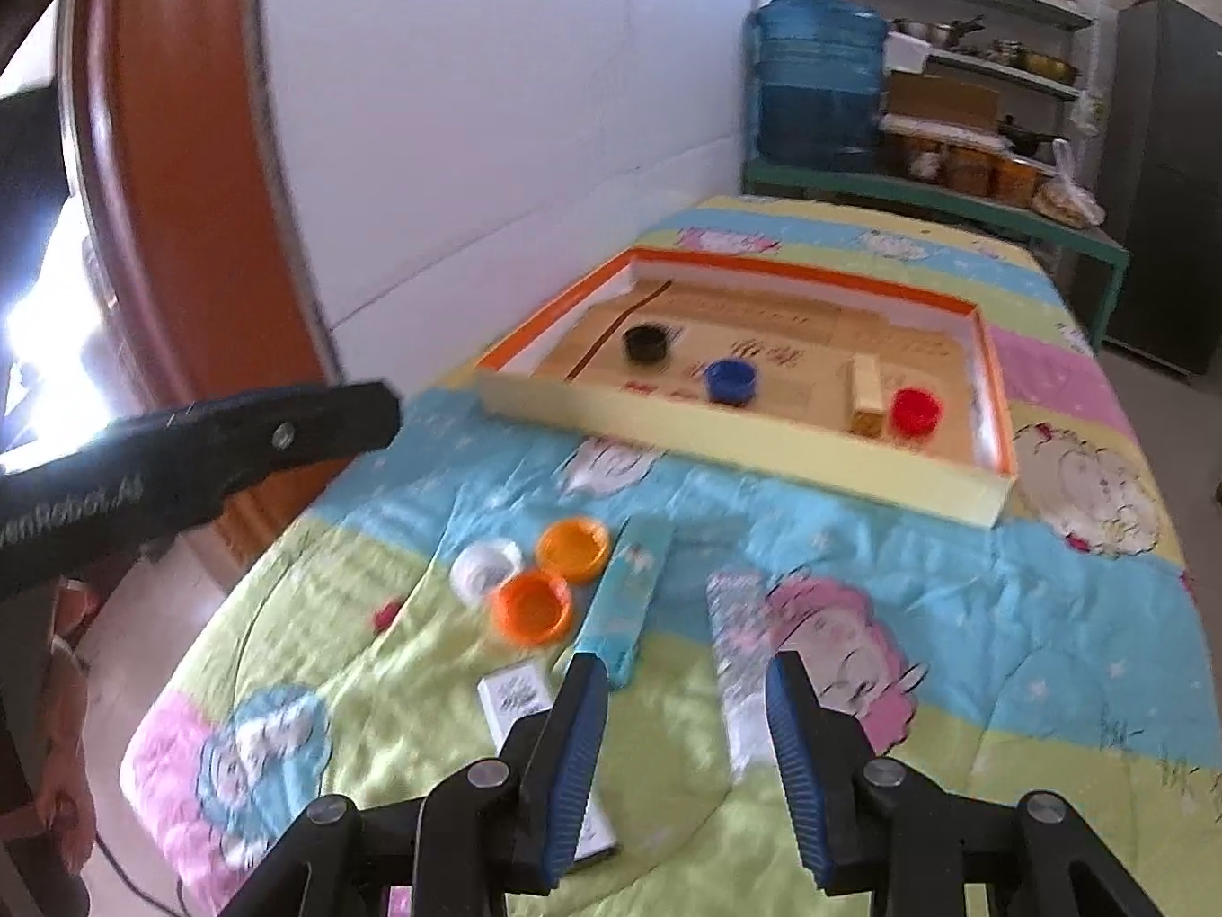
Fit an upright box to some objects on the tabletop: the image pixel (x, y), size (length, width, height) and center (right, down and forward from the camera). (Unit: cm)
orange bottle cap: [532, 608]; [3.2, 2.7, 1.5]; [-3.2, 6.1, 21.3] cm

